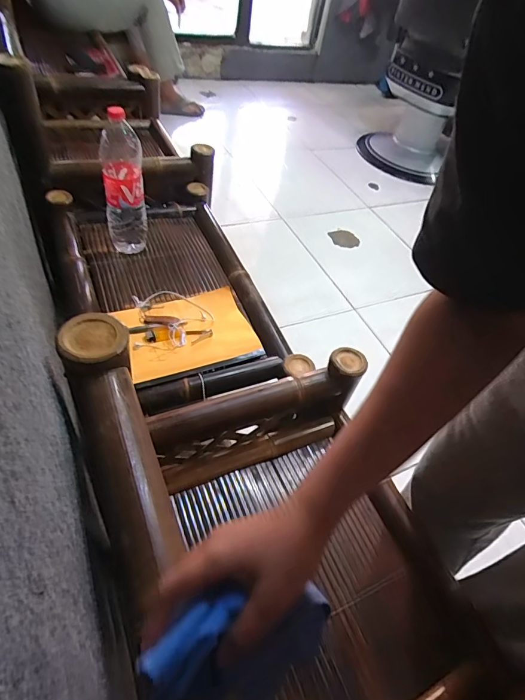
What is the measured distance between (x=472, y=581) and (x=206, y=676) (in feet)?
2.17

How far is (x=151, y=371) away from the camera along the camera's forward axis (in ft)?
2.62

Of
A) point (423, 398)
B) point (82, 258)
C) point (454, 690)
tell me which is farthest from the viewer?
point (82, 258)

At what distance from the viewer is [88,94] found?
4.248 feet

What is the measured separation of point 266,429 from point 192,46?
2.41 m

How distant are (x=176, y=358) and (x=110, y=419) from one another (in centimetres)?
40.9

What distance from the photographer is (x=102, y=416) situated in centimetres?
42.3

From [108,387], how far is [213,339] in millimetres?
447

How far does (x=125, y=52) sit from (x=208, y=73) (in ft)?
2.27

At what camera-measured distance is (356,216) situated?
1.97 meters

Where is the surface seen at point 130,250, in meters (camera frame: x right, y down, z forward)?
(-0.323, -0.243, 1.021)

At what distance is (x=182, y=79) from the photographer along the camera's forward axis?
2232mm

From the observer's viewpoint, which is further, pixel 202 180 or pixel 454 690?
pixel 202 180

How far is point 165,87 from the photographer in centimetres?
214.3

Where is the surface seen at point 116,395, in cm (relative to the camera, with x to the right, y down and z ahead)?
(-15.4, 4.9, 44.4)

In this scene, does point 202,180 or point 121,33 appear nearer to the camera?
point 202,180

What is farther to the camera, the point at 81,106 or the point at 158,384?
the point at 81,106

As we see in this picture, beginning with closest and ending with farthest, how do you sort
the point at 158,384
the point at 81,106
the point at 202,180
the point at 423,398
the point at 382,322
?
the point at 423,398 → the point at 158,384 → the point at 202,180 → the point at 81,106 → the point at 382,322

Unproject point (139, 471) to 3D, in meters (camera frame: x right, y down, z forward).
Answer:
(-0.119, 0.118, 0.407)

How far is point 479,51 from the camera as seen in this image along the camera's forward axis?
0.716 ft

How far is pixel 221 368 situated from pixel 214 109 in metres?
2.02

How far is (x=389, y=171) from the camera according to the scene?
2.35 m

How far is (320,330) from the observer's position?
58.77 inches
